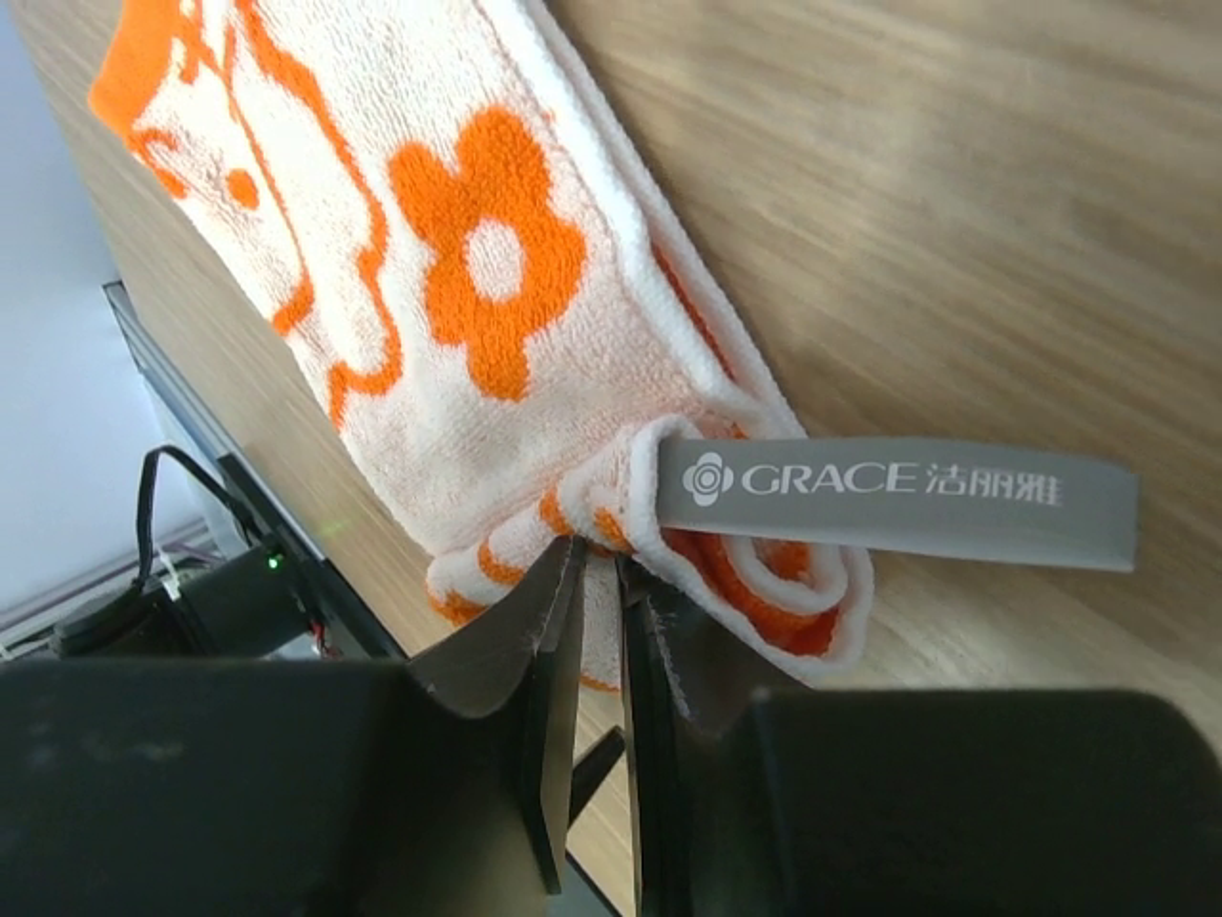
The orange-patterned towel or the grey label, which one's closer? The grey label.
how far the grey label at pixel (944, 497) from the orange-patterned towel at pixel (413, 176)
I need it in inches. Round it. ~5 inches.
